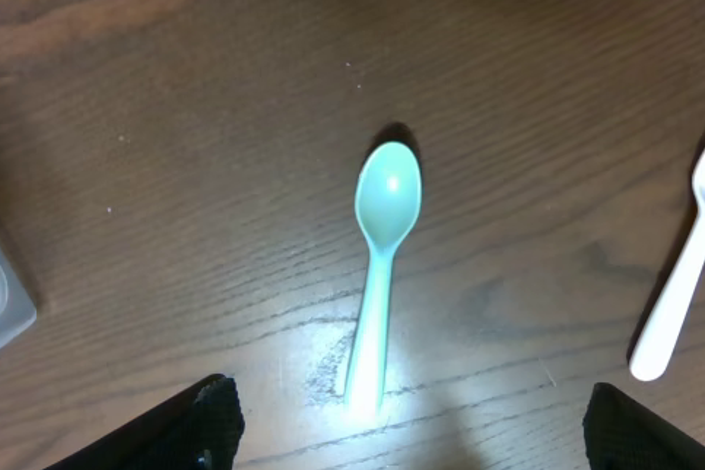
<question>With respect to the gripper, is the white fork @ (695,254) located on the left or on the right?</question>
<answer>Easy: right.</answer>
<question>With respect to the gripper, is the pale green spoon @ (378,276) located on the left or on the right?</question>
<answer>Easy: left.</answer>
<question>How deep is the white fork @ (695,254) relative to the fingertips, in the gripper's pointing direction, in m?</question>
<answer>0.158 m along the approach axis.</answer>
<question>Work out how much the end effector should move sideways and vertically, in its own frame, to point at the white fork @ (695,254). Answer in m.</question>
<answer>Aligning the claw with the white fork @ (695,254) in the gripper frame takes 0.155 m to the right and 0.039 m down.</answer>
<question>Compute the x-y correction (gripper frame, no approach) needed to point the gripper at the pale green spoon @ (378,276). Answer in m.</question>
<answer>The gripper should go 0.015 m to the left and 0.048 m down.</answer>
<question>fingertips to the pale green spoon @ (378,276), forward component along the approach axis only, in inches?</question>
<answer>Roughly 5.8 in ahead of the tips.</answer>
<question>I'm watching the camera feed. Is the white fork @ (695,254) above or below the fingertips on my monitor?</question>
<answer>In the 2D image, the white fork @ (695,254) is above the fingertips.</answer>
